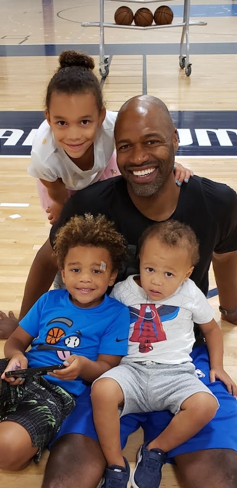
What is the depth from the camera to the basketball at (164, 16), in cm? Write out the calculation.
Edge pixels: (163, 5), (163, 25)
Physical size across the line of sight ≈ 22.3 cm
Size in the image = 25 − 5 = 20 px
Focal length ≈ 530 px
Depth = focal length × physical size ÷ size in the image = 530 × 22.3 ÷ 20 = 591.0 cm
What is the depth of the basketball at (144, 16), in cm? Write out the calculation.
Edge pixels: (133, 18), (153, 18)
Physical size across the line of sight ≈ 21.6 cm
Size in the image = 153 − 133 = 20 px
Depth = focal length × physical size ÷ size in the image = 530 × 21.6 ÷ 20 = 572.4 cm
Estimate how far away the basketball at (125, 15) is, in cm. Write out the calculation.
Edge pixels: (124, 6), (124, 25)
Physical size across the line of sight ≈ 21.8 cm
Size in the image = 25 − 6 = 19 px
Depth = focal length × physical size ÷ size in the image = 530 × 21.8 ÷ 19 = 608.1 cm
